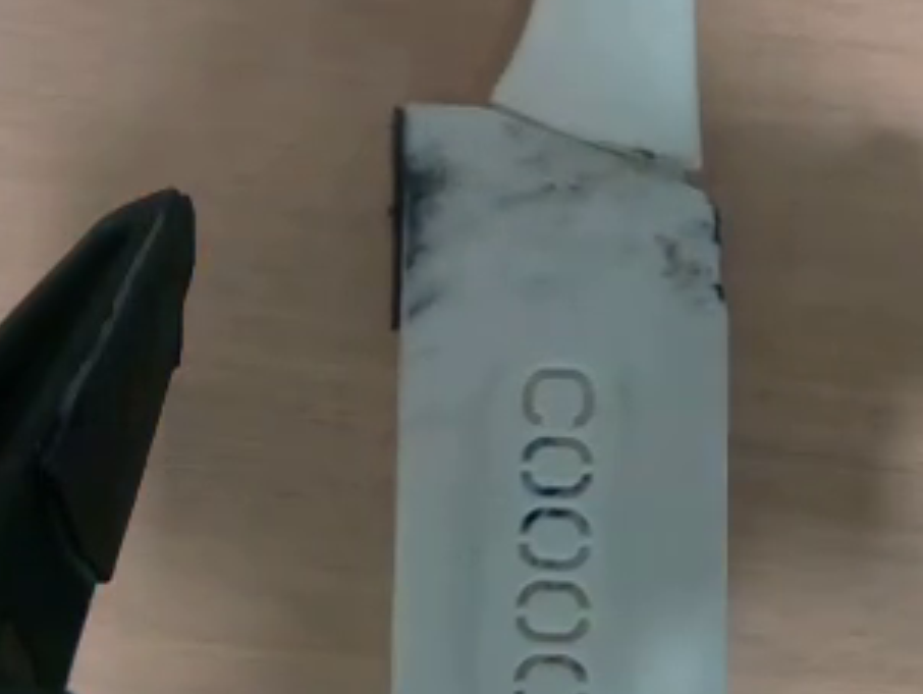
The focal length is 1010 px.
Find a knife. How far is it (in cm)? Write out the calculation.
Position in the image: (557, 576)
Opposite edges: (395, 238), (719, 240)
Apparent size = sqrt((719 - 395)**2 + (240 - 238)**2) = 324 px
Physical size ~ 4.3 cm
Distance = focal length * physical size / apparent size = 1010 * 4.3 / 324 = 13.4 cm
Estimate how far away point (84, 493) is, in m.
0.094
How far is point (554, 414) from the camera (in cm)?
12.7
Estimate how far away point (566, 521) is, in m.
0.125
